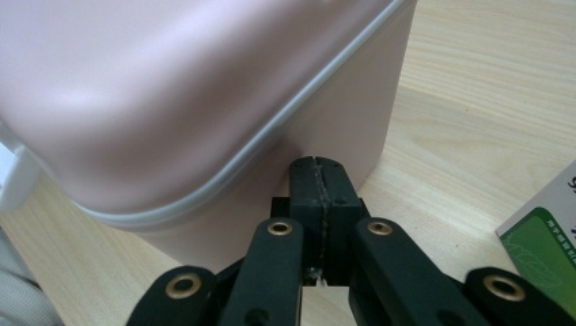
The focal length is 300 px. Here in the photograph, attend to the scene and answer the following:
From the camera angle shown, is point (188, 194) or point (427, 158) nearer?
point (188, 194)

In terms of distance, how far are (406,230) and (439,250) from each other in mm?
21

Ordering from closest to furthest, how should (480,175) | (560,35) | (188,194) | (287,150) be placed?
(188,194) → (287,150) → (480,175) → (560,35)

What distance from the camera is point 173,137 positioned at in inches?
3.22

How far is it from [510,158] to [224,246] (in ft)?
0.682

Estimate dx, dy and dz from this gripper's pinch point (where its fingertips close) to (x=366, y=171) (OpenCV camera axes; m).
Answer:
(0.045, 0.000, 0.090)

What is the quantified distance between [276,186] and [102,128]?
0.052 metres

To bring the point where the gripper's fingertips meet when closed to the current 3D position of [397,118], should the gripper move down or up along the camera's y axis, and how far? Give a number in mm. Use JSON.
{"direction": "up", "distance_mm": 42}

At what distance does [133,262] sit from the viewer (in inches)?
7.71

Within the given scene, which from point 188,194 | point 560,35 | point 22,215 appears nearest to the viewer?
point 188,194

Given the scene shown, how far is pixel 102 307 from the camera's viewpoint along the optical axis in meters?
0.183

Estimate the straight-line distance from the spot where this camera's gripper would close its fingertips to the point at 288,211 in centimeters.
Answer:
2.7

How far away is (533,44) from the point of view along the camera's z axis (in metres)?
0.268

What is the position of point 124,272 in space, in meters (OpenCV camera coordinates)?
(-0.108, 0.072, 0.193)

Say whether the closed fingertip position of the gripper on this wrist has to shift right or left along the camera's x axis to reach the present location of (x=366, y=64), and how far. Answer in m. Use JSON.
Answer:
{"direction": "right", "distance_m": 0.020}

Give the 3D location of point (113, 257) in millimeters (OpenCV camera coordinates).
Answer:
(-119, 65, 200)

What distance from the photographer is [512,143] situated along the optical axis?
0.210 meters

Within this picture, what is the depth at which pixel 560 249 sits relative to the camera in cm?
13.1

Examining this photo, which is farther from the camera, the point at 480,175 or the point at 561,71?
the point at 561,71

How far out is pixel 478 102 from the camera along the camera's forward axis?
0.776 feet

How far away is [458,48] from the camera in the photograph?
27.9 cm

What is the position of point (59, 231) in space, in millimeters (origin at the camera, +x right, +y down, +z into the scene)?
(-170, 51, 218)

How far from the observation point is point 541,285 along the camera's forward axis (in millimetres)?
146

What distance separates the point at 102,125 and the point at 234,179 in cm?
3.5

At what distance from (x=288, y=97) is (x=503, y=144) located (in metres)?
0.202

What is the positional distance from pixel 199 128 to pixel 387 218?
0.482 ft

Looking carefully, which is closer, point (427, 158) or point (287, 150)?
point (287, 150)
